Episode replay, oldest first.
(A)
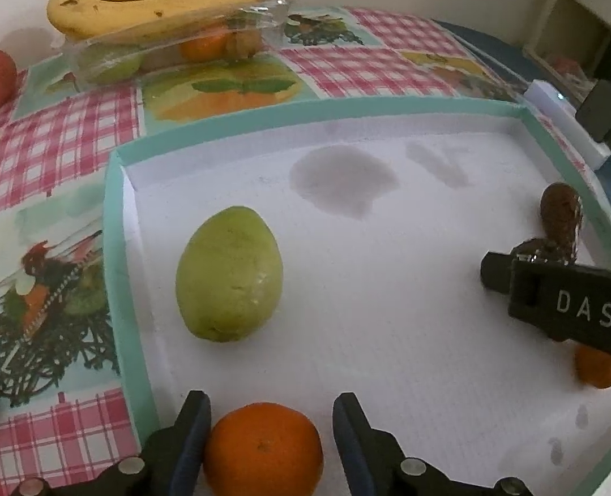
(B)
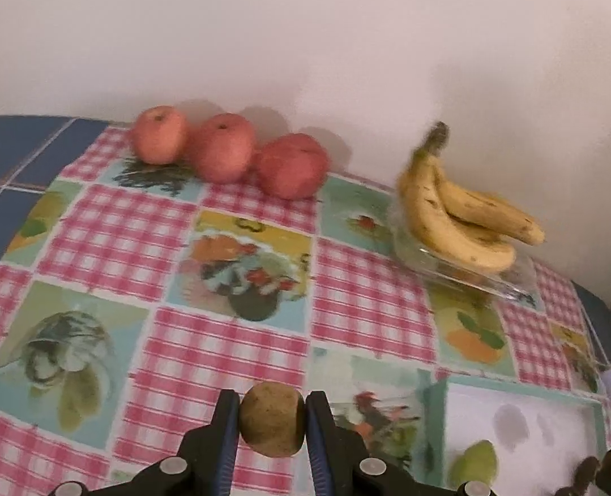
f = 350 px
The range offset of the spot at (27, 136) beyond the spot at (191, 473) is 29.3 centimetres.
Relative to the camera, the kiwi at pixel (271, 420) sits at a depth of 9.7 centimetres.
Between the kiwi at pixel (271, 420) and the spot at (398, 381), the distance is 20.5 centimetres.
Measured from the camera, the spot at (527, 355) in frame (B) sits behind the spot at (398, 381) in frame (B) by 6.9 centimetres.
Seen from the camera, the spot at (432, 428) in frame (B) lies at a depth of 24.1 centimetres.
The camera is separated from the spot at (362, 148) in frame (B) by 44.1 centimetres.
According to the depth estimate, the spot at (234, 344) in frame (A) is 13.3 centimetres from the camera.
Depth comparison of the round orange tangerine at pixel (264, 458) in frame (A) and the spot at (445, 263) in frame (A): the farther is the spot at (445, 263) in frame (A).
